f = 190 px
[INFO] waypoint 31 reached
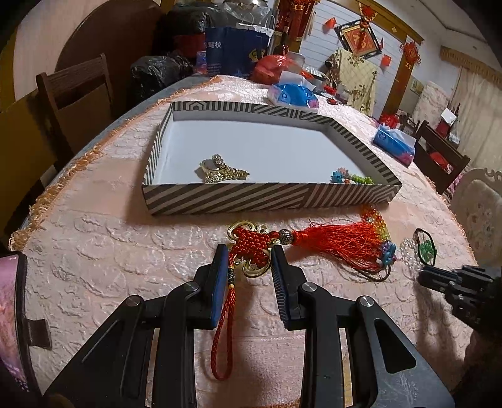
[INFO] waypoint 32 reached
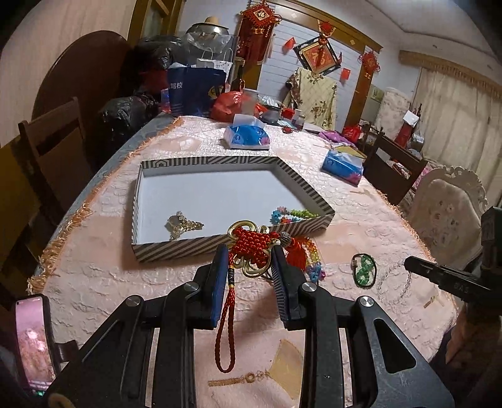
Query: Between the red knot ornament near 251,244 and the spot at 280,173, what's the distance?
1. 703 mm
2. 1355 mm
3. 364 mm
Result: 3.
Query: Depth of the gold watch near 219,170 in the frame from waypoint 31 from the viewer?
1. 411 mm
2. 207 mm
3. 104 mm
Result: 2.
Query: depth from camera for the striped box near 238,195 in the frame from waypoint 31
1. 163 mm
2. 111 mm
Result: 1.
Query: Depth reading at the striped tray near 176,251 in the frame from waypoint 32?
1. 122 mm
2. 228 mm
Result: 2.
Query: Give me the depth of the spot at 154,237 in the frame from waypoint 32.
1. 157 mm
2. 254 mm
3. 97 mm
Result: 2.
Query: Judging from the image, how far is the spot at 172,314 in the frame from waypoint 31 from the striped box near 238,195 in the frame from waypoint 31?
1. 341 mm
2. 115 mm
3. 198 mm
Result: 2.
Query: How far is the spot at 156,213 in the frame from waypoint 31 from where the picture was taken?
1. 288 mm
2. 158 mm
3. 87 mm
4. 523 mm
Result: 2.
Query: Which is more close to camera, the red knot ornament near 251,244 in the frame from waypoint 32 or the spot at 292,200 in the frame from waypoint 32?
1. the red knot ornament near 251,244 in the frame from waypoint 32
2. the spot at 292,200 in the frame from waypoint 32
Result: 1.
